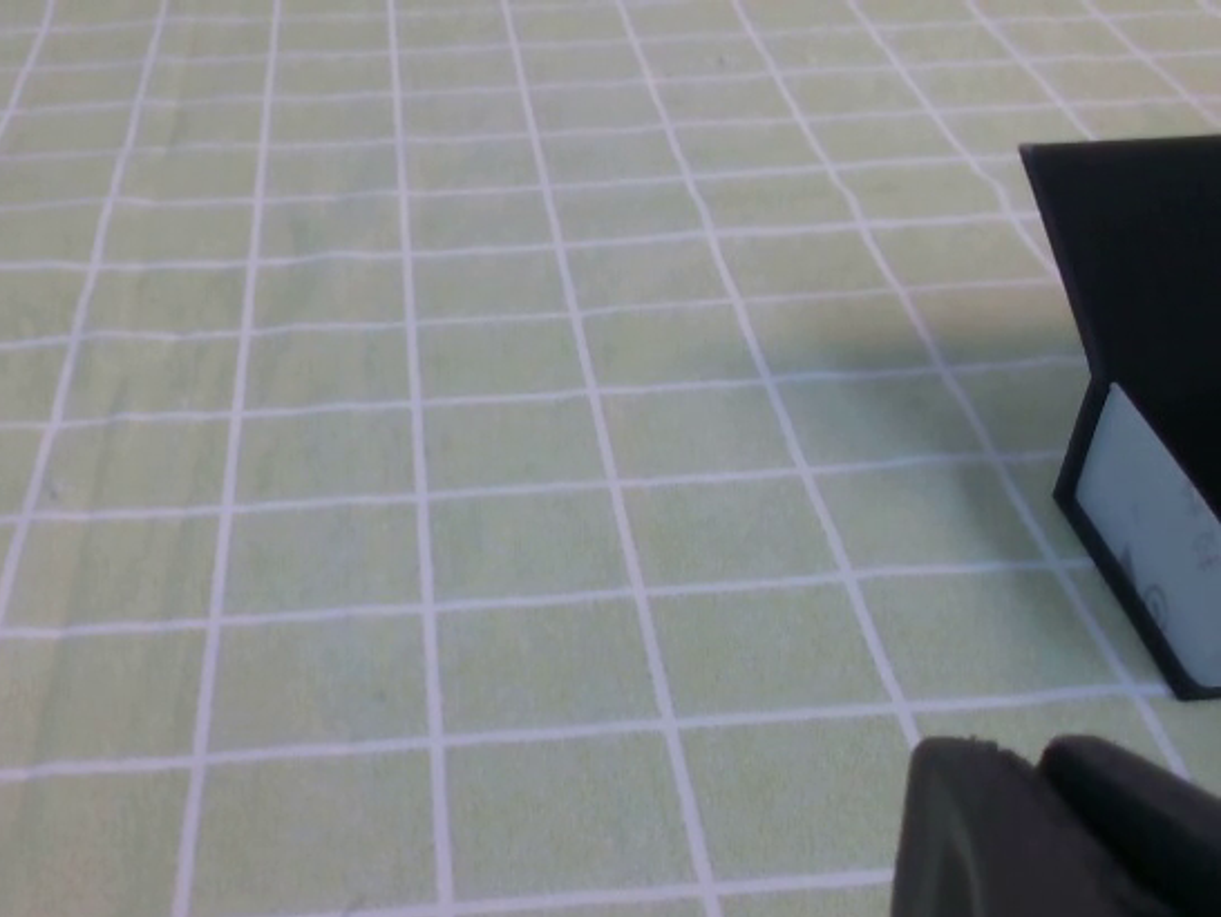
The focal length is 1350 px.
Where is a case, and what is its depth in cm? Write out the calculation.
Pixel: (1143, 294)
Edges: (1120, 142), (1120, 600)
Size in the image = 600 - 142 = 458 px
True size ≈ 10.6 cm
Distance from the camera = focal length × true size / size in the image = 1350 × 10.6 / 458 = 31.2 cm
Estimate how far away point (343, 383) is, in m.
0.387
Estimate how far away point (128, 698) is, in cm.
29.8
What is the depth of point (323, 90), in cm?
53.6
